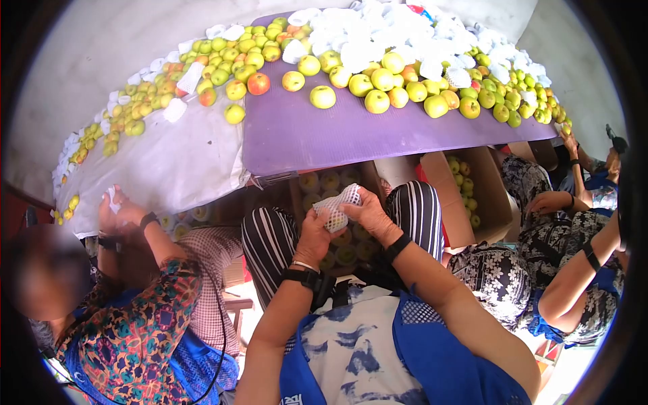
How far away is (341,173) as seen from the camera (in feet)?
2.787

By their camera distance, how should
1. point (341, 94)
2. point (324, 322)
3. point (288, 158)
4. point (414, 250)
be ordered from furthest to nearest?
point (341, 94) → point (288, 158) → point (414, 250) → point (324, 322)

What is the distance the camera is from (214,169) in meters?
0.490

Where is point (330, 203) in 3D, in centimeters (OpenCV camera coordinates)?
(2.7, 0.6, 44.1)

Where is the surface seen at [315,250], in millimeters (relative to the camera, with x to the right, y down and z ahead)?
(-4, 99, 402)

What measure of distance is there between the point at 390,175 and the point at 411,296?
2.280 ft

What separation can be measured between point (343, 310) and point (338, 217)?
0.625 ft

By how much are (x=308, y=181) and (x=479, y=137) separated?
0.630 meters

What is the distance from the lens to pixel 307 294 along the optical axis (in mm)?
358

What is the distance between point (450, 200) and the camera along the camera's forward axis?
0.641 metres

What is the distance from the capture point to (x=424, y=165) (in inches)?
29.20

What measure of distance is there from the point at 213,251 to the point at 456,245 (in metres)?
0.798

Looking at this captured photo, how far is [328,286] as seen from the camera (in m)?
0.406

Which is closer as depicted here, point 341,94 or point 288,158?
point 288,158

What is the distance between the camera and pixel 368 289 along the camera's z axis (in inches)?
15.48

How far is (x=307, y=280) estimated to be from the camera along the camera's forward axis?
0.366m

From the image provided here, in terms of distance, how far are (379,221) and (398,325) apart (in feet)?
0.672

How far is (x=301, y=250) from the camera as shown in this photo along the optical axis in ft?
1.324

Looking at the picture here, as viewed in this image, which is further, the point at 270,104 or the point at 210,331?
the point at 270,104

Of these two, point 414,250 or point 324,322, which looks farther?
point 414,250

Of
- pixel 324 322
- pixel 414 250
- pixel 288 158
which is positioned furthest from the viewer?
pixel 288 158

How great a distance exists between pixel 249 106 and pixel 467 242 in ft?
2.762

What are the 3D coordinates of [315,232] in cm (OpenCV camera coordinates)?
(-0.5, 6.3, 40.9)
